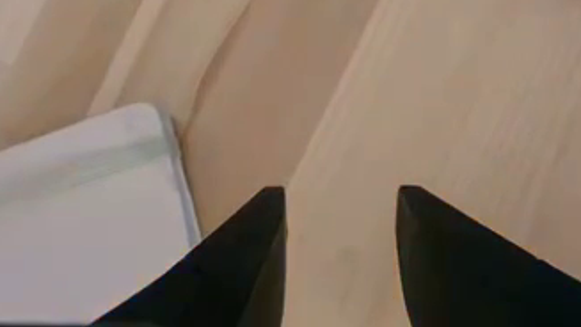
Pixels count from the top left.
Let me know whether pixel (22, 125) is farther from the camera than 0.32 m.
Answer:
no
